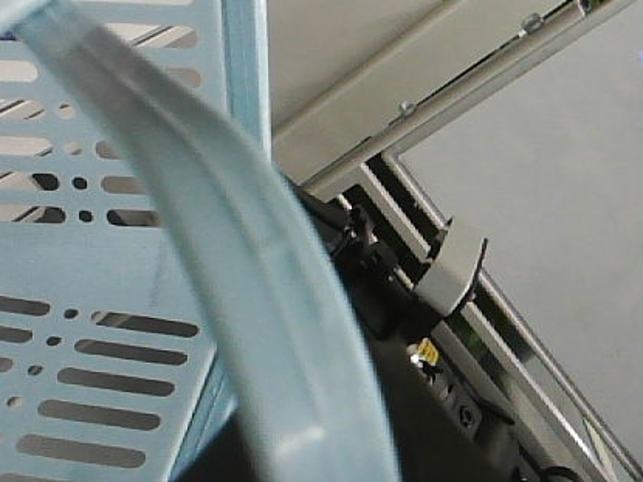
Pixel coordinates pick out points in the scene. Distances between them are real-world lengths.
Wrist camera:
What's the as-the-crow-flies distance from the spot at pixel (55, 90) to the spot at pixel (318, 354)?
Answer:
approximately 26.1 centimetres
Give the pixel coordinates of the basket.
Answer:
(281, 327)
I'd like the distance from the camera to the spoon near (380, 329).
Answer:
not in frame
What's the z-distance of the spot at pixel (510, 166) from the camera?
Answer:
approximately 98.7 centimetres
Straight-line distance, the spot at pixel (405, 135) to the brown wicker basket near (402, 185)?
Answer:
brown wicker basket not visible
